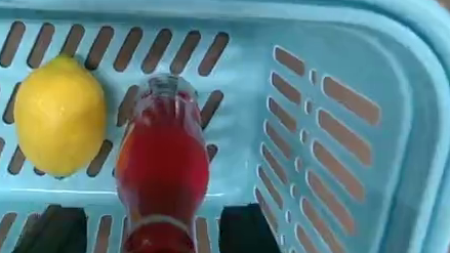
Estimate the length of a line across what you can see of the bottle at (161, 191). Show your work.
Physical size ≈ 4.3 cm
Edge pixels: (118, 191), (205, 191)
Apparent size = 205 − 118 = 87 px
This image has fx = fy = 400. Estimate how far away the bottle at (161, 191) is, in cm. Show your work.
Depth = focal length × physical size ÷ apparent size = 400 × 4.3 ÷ 87 = 19.8 cm
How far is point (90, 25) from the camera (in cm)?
29.6
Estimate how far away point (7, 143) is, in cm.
32.3
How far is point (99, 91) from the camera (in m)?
0.28
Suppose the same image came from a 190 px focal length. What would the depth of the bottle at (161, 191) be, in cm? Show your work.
Depth = focal length × physical size ÷ apparent size = 190 × 4.3 ÷ 87 = 9.4 cm
